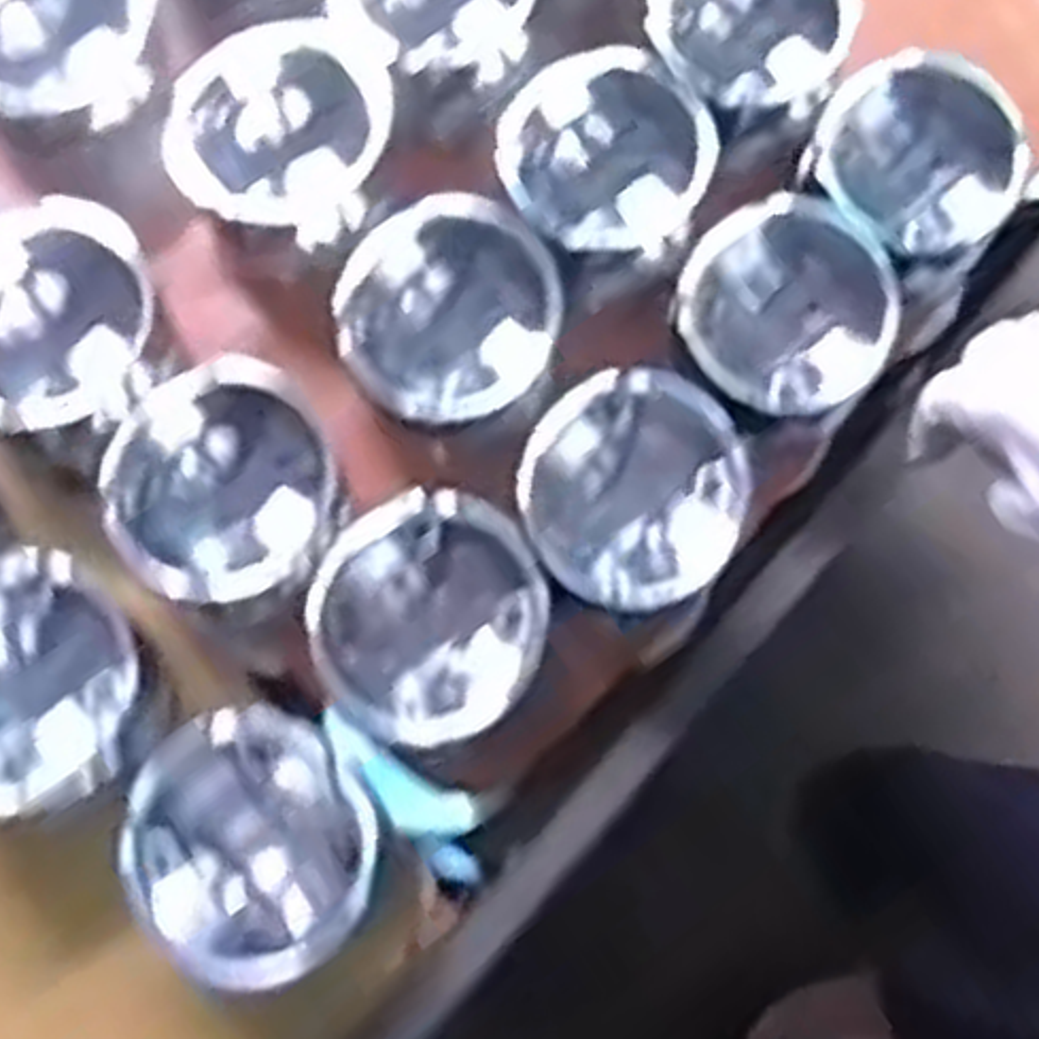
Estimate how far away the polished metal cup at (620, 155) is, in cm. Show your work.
Edges: (494, 153), (719, 153)
True size ≈ 10.6 cm
Size in the image = 719 - 494 = 225 px
Focal length ≈ 1630 px
Distance from the camera = focal length × true size / size in the image = 1630 × 10.6 / 225 = 76.8 cm
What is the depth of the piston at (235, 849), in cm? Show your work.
Edges: (255, 703), (253, 997)
True size ≈ 11.9 cm
Size in the image = √((255 - 253)² + (997 - 703)²) = 294 px
Distance from the camera = focal length × true size / size in the image = 1630 × 11.9 / 294 = 66.0 cm
